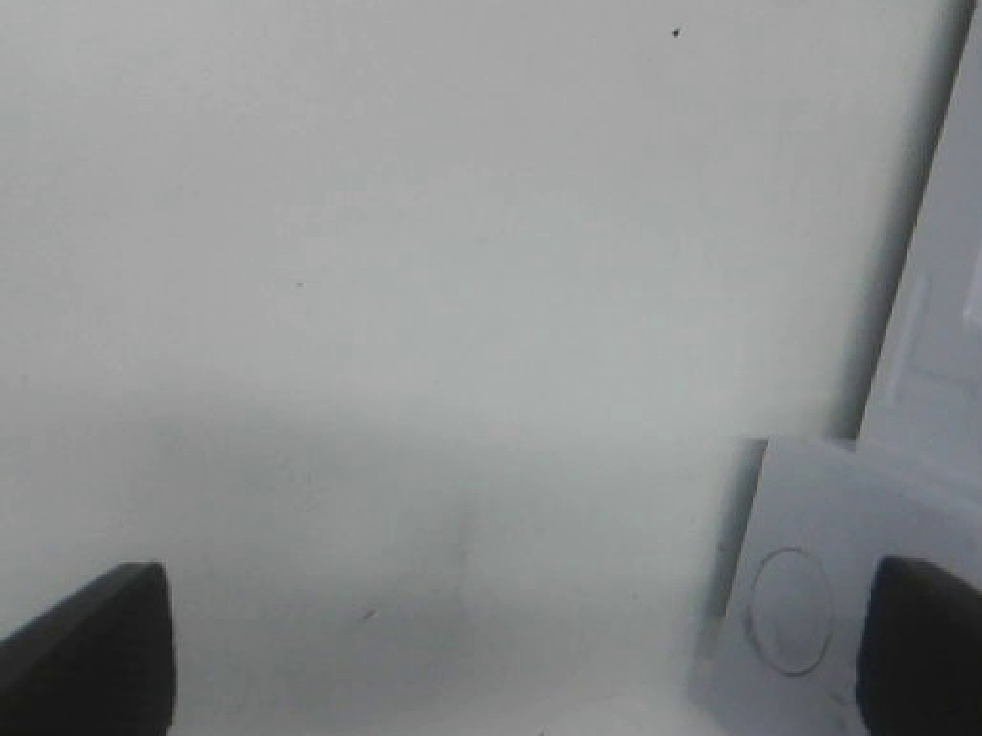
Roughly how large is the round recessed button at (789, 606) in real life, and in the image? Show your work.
Physical size ≈ 3.6 cm
Endpoints: (789, 549), (789, 673)
Apparent size = 673 - 549 = 124 px
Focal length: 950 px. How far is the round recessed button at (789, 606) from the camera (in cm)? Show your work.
Distance = focal length · physical size / apparent size = 950 · 3.6 / 124 = 27.6 cm
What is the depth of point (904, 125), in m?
0.319
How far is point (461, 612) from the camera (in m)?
0.298
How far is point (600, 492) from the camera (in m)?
0.308
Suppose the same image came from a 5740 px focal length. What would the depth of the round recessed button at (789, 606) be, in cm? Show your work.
Distance = focal length · physical size / apparent size = 5740 · 3.6 / 124 = 166.6 cm
